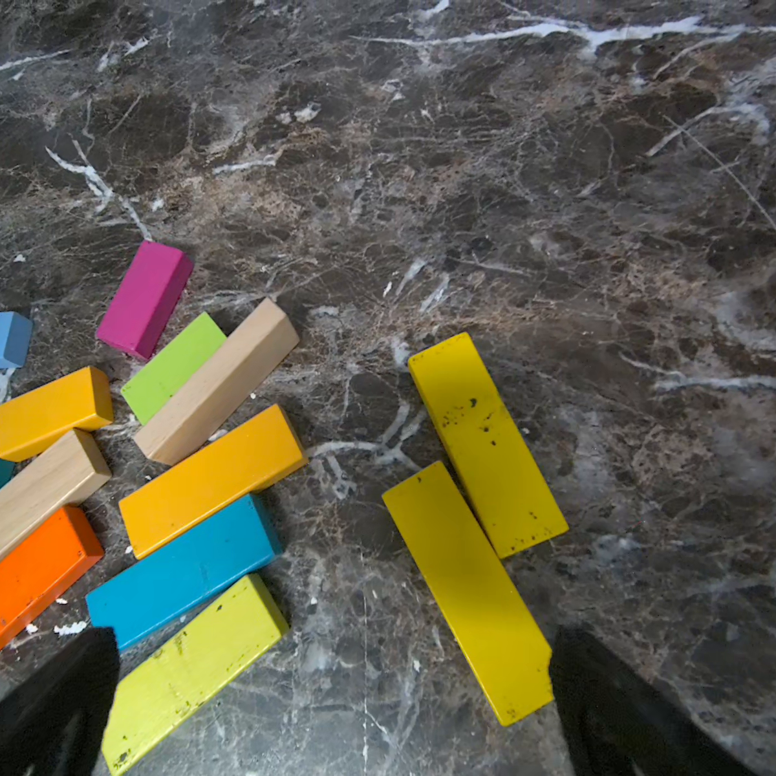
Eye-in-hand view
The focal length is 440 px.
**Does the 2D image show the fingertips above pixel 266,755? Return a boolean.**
true

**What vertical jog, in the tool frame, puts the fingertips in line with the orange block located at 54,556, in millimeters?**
73 mm down

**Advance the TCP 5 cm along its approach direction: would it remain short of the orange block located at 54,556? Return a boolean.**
true

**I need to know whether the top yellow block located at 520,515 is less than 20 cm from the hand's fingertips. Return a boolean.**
true

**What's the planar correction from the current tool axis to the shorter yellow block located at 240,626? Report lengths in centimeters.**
4.0 cm left; 7.8 cm down

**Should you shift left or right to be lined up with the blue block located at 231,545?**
left

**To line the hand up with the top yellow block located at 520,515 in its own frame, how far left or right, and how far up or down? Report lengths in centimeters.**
7.7 cm right; 3.2 cm down

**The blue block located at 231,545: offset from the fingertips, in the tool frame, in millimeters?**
46 mm left; 57 mm down; 87 mm forward

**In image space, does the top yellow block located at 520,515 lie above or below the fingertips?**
above

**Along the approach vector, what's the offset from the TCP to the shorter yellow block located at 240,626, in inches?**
2.6 in

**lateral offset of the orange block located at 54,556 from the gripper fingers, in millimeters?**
137 mm left

